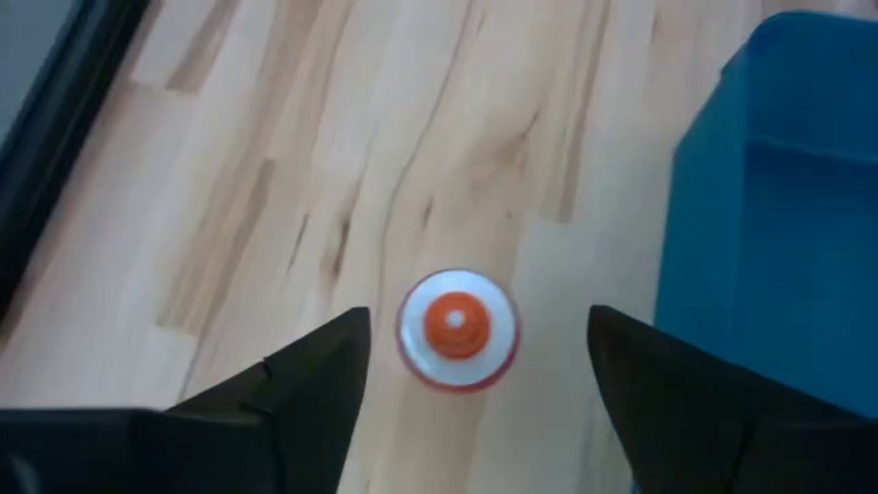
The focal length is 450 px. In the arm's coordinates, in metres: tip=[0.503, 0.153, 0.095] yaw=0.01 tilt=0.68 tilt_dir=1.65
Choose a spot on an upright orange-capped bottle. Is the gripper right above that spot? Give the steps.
Upright orange-capped bottle: at (457, 330)
Spot straight below the gripper: (483, 328)
Error right in the image: about -0.006 m
Error up in the image: about -0.002 m
Image right, in the arm's axes = (cos(yaw), sin(yaw)) = (cos(0.01), sin(0.01)) = (1.000, 0.010)
Image up, in the arm's axes = (-sin(yaw), cos(yaw)) = (-0.010, 1.000)
Move = error right * image right + error up * image up = -0.006 * (1.000, 0.010) + (-0.002) * (-0.010, 1.000) = (-0.006, -0.002) m
Target = tip + move = (0.503, 0.153) + (-0.006, -0.002) = (0.497, 0.151) m
Distance to move = sqrt((-0.006)^2 + (-0.002)^2) = 0.006 m
Lined up (within 0.02 m)? 0.006 < 0.02, so yes
